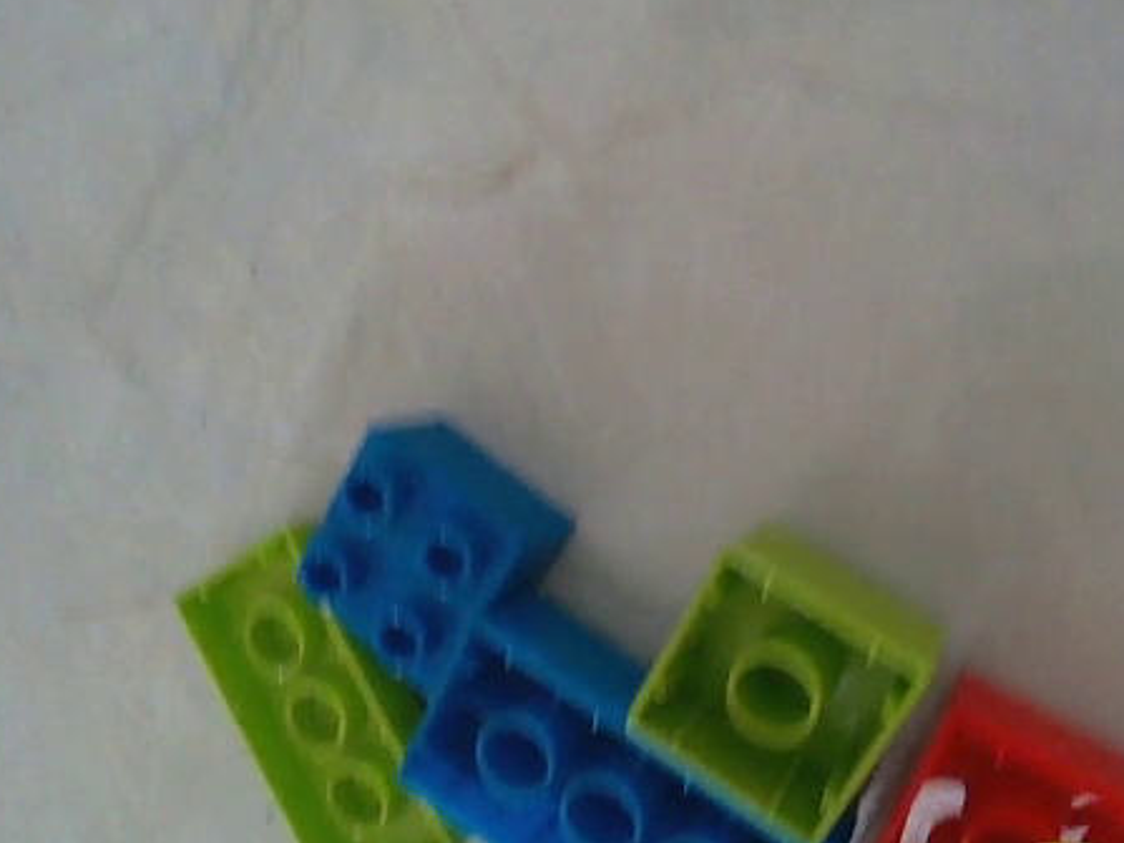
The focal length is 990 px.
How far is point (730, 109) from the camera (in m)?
0.143
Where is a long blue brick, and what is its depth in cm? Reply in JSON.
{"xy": [602, 811], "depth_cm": 15.0}
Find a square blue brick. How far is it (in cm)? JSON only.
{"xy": [426, 537], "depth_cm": 14.8}
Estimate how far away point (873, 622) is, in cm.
13.1
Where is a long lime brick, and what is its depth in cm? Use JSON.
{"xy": [315, 713], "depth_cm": 17.7}
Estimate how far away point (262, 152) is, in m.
0.172
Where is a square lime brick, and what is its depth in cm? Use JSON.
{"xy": [778, 678], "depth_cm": 14.0}
